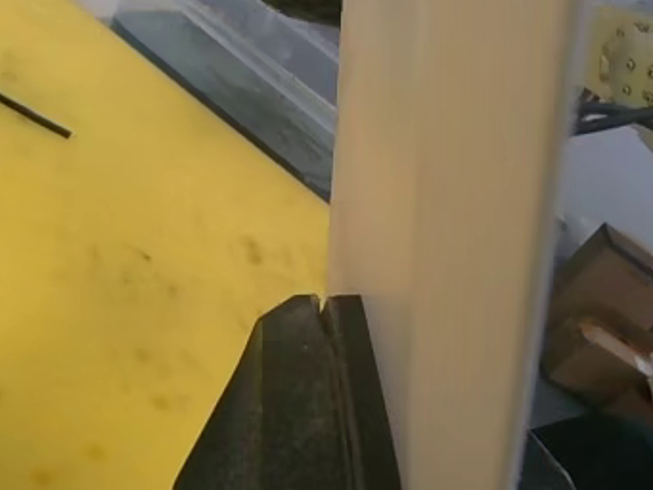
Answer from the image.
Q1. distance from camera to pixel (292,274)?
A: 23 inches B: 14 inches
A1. B: 14 inches

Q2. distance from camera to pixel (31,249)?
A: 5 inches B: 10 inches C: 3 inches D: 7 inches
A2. B: 10 inches

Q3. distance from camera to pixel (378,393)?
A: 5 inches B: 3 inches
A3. B: 3 inches

